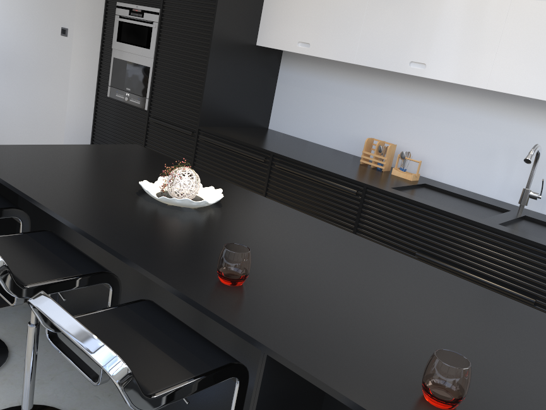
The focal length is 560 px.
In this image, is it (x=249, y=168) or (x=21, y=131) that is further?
(x=21, y=131)

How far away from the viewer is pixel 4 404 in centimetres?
219

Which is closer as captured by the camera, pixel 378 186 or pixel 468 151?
pixel 378 186

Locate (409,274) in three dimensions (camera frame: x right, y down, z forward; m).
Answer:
(0.48, 0.24, 1.97)

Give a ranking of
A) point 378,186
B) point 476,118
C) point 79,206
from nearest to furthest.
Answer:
point 79,206, point 378,186, point 476,118

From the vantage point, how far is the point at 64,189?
2.15m

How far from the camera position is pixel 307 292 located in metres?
1.65

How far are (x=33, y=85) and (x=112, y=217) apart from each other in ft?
12.9

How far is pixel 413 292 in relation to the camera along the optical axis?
5.94 ft

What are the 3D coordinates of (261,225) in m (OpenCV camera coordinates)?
(-0.05, 0.08, 2.18)

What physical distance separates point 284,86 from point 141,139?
1294 mm

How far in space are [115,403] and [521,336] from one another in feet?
5.24

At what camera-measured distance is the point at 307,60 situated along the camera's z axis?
179 inches

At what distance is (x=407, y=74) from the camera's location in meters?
4.00

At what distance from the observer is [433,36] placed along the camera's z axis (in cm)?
349

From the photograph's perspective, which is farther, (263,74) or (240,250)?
(263,74)

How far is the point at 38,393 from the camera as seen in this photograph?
7.50ft

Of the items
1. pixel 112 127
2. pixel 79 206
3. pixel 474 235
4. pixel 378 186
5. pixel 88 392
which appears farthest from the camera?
pixel 112 127

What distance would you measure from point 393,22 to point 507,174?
48.1 inches

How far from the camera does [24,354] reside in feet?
8.26

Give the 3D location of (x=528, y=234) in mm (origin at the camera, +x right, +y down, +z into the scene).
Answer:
(1307, 152, 2884)

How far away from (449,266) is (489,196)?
0.89 metres

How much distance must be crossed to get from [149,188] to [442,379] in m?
1.51
